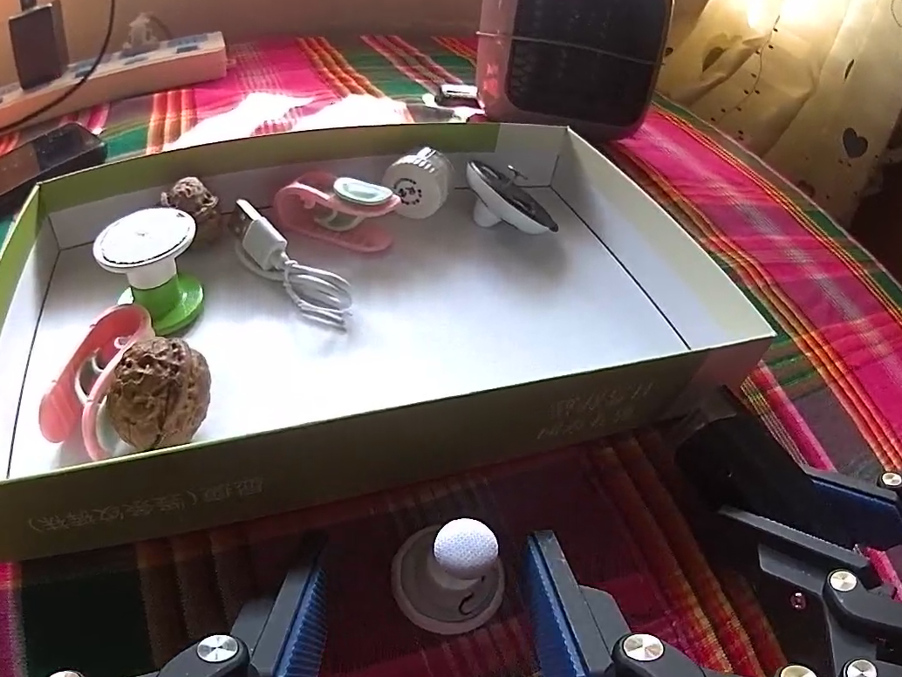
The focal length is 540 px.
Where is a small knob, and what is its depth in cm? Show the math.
Position in the image: (466, 547)
Edges: (442, 526), (486, 570)
Span in pixels = √((486 − 442)² + (570 − 526)²) = 62 px
Physical span ≈ 1.2 cm
Depth = focal length × physical span / span in pixels = 540 × 1.2 / 62 = 10.5 cm
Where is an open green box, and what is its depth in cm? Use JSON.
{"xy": [271, 477], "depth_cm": 11.4}
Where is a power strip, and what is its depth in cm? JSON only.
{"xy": [85, 96], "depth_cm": 28.8}
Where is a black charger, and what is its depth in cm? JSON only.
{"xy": [37, 41], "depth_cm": 24.8}
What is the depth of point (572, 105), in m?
0.281
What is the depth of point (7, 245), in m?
0.133
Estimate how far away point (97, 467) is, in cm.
9.2
